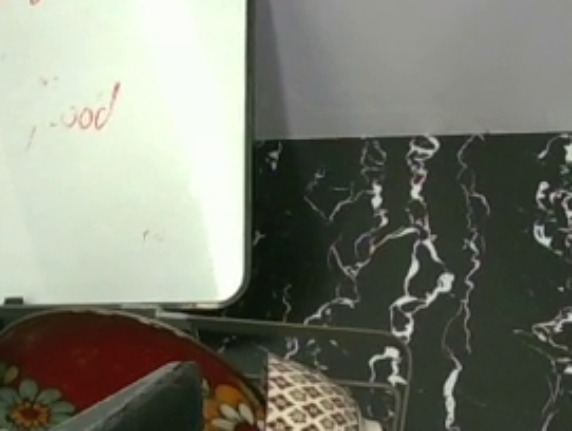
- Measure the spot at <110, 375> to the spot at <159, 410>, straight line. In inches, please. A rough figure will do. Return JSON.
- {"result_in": 13}
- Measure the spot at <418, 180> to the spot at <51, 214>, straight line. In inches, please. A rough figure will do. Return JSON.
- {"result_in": 11}
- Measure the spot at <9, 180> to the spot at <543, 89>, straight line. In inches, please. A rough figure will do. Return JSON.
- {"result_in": 17}
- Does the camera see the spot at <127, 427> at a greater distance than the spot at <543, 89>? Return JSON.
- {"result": false}
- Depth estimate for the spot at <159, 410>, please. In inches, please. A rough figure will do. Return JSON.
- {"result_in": 5}
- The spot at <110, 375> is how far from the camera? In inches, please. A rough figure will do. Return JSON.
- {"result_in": 17}
